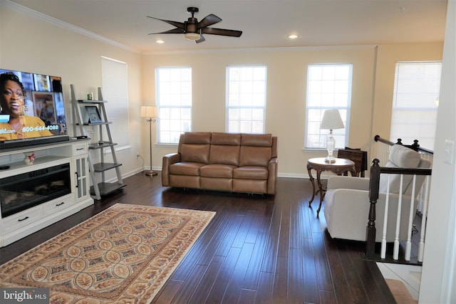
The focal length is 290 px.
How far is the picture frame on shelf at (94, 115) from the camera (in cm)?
490.2
